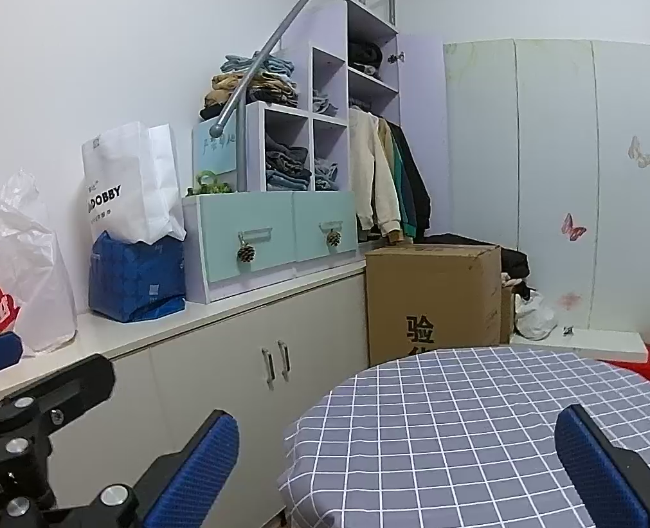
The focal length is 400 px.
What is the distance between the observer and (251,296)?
3.657 feet

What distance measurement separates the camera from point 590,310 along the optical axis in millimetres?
1584

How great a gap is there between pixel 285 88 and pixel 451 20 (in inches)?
47.11

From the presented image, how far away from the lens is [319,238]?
1.427 metres

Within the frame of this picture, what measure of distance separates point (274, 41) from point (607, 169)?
152.4 cm

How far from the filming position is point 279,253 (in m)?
1.274

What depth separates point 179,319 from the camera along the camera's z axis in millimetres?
923

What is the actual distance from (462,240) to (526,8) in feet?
4.322

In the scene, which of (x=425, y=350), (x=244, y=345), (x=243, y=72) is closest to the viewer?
(x=244, y=345)

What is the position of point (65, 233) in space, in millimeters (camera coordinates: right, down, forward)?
(-804, -109, 1027)

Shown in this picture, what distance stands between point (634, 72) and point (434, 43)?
3.367ft

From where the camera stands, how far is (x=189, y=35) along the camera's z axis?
1.312 meters

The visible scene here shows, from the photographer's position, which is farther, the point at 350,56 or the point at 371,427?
the point at 350,56

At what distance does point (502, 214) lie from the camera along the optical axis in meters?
1.792

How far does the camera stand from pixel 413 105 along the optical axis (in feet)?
6.246

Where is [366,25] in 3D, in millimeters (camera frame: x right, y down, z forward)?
(153, -1194, 1718)

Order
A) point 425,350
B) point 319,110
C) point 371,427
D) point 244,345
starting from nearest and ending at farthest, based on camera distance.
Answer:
point 371,427, point 244,345, point 425,350, point 319,110

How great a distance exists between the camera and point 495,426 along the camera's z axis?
458 mm

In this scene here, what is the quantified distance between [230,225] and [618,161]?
1.668 m

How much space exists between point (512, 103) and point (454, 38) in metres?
0.503

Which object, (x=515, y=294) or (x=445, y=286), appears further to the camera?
(x=515, y=294)

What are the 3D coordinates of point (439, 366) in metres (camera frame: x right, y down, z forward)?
(0.205, 0.186, 0.680)

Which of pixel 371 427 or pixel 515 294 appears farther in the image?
pixel 515 294
